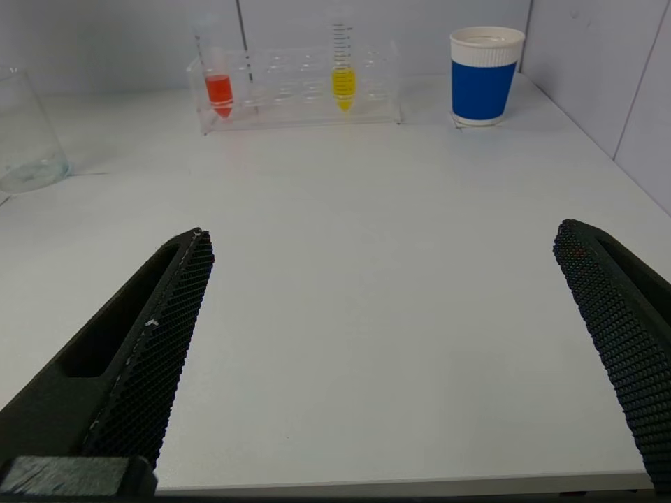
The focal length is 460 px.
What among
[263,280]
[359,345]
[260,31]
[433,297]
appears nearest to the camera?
[359,345]

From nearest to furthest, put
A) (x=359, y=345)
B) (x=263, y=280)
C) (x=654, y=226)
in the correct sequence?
(x=359, y=345) → (x=263, y=280) → (x=654, y=226)

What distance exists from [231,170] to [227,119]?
11.2 cm

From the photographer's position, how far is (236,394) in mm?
257

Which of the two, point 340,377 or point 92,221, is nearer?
point 340,377

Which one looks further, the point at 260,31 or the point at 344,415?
the point at 260,31

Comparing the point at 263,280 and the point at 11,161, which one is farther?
the point at 11,161

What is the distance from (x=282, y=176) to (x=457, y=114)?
220 mm

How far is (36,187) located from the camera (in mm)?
464

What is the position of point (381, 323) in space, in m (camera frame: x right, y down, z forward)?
(0.029, 0.046, 0.292)

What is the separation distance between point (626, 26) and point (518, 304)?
12.12 inches

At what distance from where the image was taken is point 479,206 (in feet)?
1.281

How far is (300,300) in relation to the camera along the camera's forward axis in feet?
1.027

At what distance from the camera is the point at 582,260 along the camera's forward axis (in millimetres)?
108

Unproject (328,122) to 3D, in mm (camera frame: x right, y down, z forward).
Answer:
(-9, -154, 546)

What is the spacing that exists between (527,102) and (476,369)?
1.432ft

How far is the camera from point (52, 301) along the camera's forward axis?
330 millimetres

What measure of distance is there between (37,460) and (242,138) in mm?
498

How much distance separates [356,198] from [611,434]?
0.266 meters

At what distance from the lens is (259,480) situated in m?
0.217

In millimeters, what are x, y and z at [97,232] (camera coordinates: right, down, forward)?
(-205, -16, 396)

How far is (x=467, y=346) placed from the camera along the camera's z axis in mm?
272

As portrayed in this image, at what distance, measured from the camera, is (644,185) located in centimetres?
39.8
